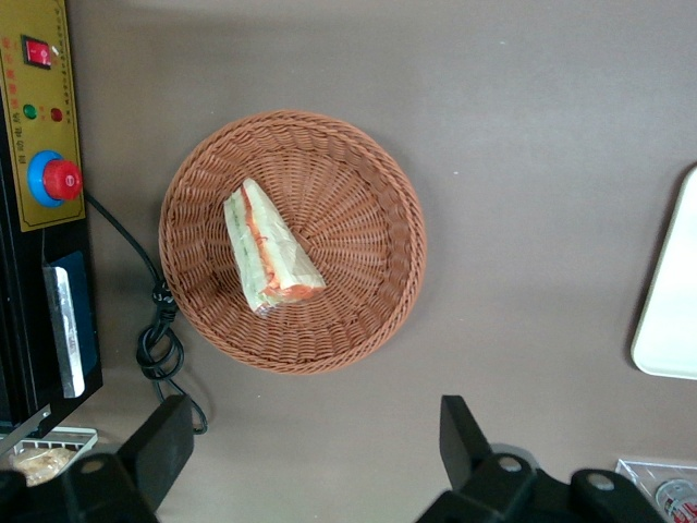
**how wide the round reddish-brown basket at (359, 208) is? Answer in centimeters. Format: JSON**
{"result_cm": 28.9}

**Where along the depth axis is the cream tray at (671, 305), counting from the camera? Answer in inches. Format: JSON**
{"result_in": 20.1}

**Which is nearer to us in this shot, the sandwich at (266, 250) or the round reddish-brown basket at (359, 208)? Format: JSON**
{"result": "sandwich"}

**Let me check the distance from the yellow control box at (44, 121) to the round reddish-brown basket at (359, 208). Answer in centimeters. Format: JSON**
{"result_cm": 33.1}

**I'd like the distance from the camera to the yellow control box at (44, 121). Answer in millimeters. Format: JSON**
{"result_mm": 417}

